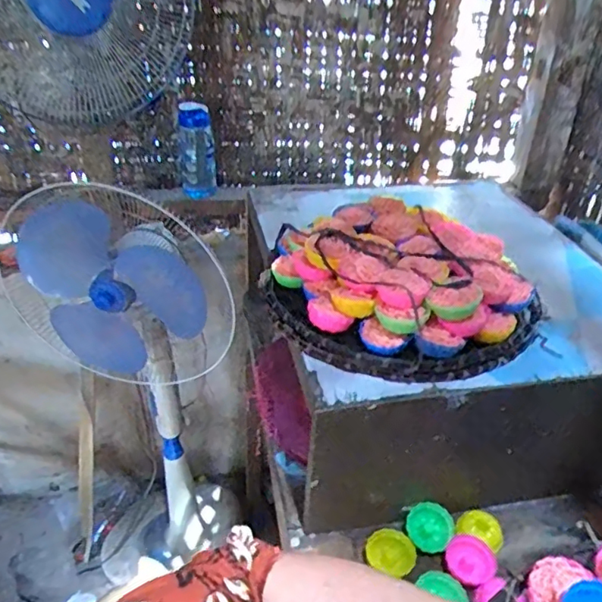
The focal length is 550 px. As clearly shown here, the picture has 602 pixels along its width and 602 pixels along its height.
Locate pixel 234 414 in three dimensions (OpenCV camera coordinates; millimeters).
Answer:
(-184, 315, 1533)

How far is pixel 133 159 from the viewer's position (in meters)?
1.236

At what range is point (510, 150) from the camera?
4.461ft

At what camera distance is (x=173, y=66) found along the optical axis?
1107 millimetres

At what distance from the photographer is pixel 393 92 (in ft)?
4.150

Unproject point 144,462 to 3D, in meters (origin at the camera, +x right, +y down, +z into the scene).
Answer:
(-0.452, 0.465, 1.591)

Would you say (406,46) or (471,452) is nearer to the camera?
(471,452)

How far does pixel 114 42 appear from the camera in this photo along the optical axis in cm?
92.6

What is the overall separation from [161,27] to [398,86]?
1.784 feet

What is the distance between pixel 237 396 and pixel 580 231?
3.076ft

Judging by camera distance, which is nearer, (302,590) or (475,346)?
(302,590)

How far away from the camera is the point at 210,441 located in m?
1.559

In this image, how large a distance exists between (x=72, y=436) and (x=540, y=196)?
135.5 centimetres

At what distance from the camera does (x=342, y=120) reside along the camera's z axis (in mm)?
1292

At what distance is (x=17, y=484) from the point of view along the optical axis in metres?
1.592

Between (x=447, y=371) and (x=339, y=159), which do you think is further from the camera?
(x=339, y=159)

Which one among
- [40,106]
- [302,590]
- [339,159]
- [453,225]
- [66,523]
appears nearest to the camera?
[302,590]

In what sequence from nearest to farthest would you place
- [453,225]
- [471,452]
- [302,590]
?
[302,590] → [471,452] → [453,225]

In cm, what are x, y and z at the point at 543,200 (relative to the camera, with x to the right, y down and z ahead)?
(59.2, -24.5, 134.7)

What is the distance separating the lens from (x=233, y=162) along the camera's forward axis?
1319 millimetres

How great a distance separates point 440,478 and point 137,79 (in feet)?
2.891

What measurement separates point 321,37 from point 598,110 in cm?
61.0

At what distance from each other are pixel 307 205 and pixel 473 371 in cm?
51.0
